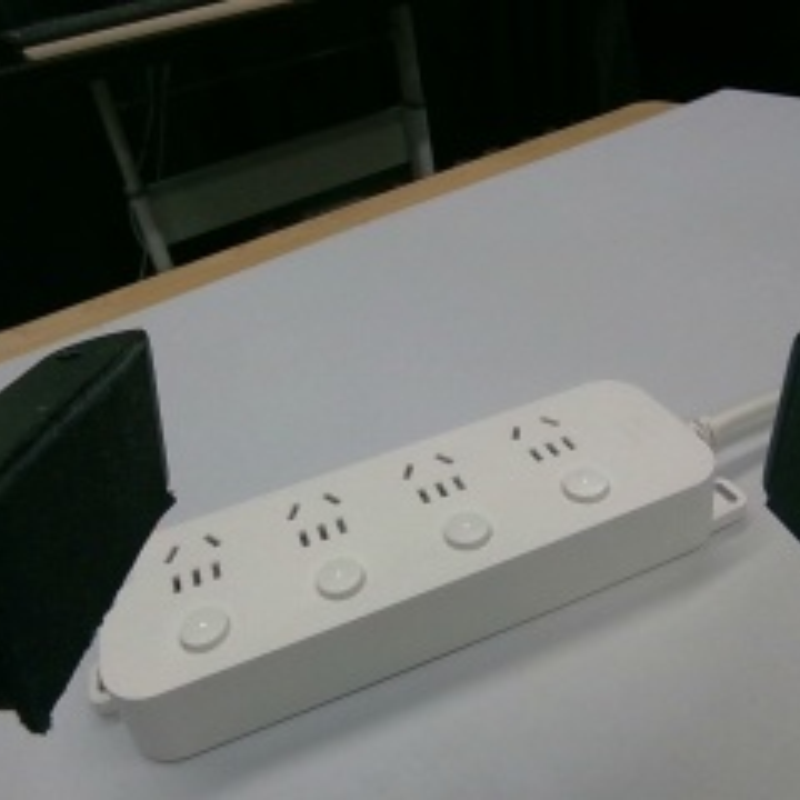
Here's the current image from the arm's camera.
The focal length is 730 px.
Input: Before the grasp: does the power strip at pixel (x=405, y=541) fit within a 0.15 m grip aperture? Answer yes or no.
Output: Yes.
